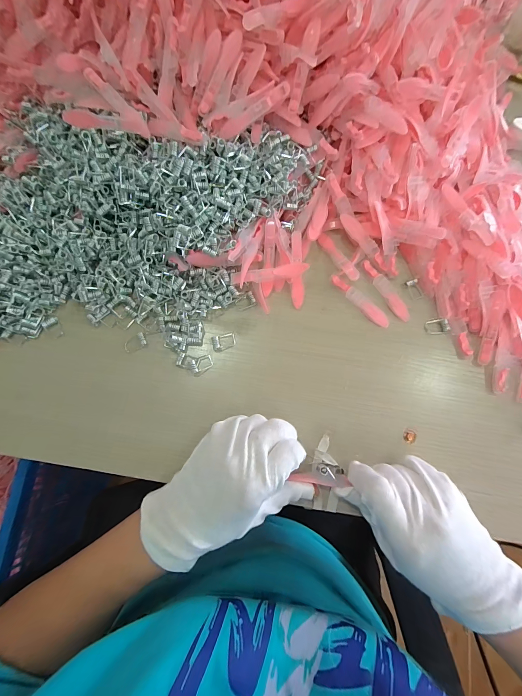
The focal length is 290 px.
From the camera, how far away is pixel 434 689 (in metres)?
0.17

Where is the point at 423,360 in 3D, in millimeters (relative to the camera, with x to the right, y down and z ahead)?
(163, 13, 290)

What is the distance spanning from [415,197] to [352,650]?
0.39 meters

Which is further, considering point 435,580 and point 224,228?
point 224,228

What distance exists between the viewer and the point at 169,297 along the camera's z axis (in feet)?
1.00

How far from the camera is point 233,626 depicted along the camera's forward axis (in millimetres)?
196

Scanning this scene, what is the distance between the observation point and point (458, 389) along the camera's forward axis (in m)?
0.28

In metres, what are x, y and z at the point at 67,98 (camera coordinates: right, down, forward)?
(-0.199, -0.256, 0.296)

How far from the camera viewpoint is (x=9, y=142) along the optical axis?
310mm

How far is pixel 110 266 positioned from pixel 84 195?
0.241 ft

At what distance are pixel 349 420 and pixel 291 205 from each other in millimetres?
227

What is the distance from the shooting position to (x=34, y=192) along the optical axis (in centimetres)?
31.1

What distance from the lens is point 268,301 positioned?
12.18 inches

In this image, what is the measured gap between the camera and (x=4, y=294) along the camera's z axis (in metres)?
0.30

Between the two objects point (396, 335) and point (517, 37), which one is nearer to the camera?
point (396, 335)

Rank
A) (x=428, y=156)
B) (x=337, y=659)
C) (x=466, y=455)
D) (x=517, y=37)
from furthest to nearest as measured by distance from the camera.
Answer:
(x=517, y=37) > (x=428, y=156) > (x=466, y=455) > (x=337, y=659)

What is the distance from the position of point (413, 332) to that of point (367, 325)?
0.05 metres

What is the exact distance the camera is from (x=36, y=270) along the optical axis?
1.000 feet

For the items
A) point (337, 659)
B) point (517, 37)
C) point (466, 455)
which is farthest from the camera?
point (517, 37)

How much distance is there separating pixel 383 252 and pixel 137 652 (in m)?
0.38

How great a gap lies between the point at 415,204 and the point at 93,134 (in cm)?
33.5

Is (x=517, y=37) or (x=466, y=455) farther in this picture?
(x=517, y=37)

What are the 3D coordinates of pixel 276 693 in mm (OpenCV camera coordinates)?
(10, 213, 178)
